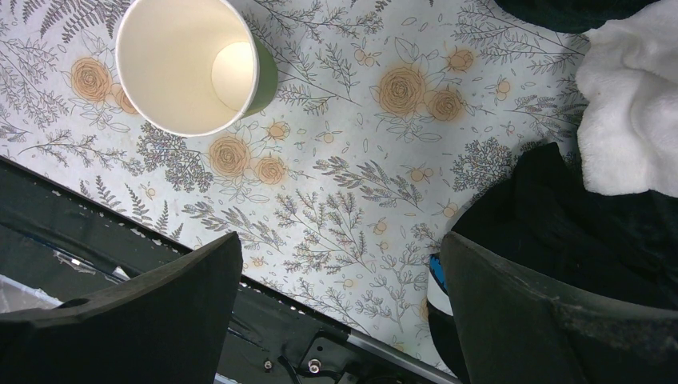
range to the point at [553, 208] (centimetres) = 25
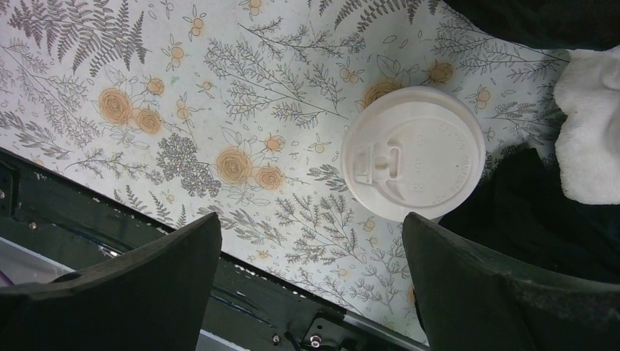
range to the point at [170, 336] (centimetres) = 10
